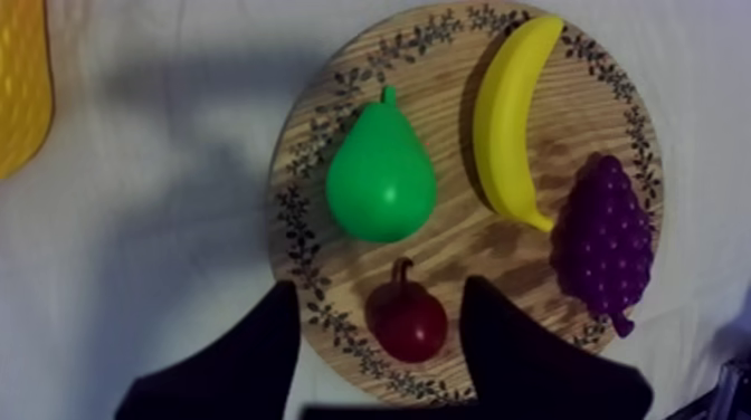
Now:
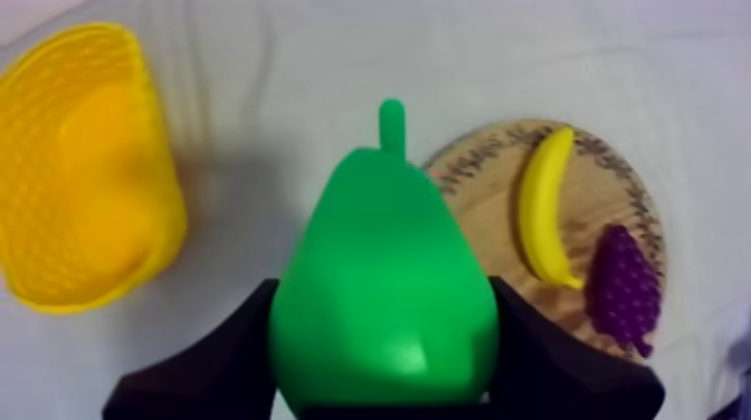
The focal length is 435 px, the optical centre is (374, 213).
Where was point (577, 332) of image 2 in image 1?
[536, 289]
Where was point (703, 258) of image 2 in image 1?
[705, 219]
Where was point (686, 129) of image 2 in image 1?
[703, 57]
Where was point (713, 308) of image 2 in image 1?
[707, 282]
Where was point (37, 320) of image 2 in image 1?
out of view
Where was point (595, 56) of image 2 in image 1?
out of view
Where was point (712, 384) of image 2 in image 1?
[690, 371]
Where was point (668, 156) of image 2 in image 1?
[679, 85]
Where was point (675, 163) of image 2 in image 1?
[686, 95]
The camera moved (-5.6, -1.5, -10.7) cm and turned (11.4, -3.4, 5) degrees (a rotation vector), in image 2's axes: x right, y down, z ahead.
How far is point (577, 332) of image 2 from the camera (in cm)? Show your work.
In image 1: (536, 289)
Lens distortion: too large to triangulate
Depth ≈ 41.1 cm
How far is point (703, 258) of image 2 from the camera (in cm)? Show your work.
In image 1: (705, 219)
Lens distortion: too large to triangulate
Depth ≈ 43.1 cm
